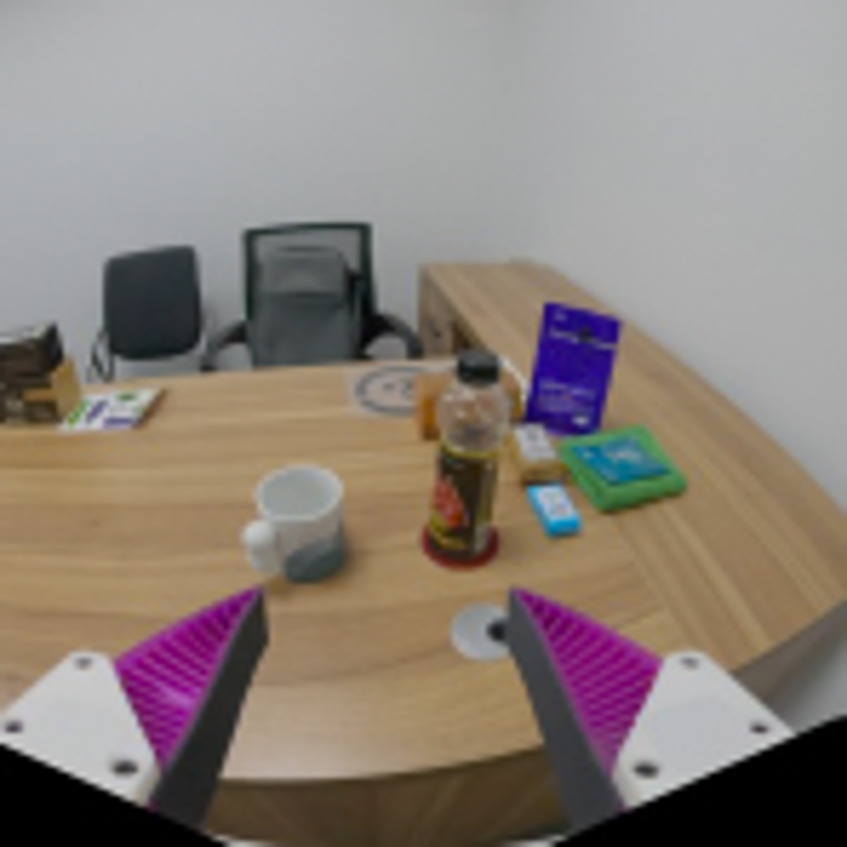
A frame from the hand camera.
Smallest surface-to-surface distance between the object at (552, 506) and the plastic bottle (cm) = 8
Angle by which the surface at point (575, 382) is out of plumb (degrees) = 12
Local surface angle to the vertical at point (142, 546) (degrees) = 90
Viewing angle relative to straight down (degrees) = 58
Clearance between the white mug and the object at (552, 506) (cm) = 23
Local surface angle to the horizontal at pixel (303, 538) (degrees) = 89
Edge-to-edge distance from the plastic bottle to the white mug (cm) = 9
